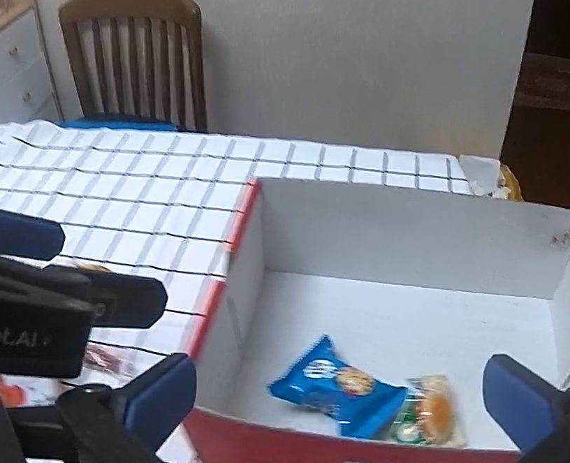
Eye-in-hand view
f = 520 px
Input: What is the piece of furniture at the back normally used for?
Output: It is normally used for sitting on.
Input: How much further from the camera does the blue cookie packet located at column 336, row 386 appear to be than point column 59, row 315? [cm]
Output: about 19.2 centimetres
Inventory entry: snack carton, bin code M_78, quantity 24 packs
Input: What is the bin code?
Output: M_78
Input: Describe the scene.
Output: An open box with a white inside and red outer edges sits on a table covered with a white checked cloth, holding a blue packet and a smaller, partly clear packet. Dark gripper parts show at the left and right edges. A wooden chair and a plain wall are in the background.
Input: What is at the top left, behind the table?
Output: A wooden chair
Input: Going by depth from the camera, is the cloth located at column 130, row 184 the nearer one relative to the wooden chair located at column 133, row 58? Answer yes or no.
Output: yes
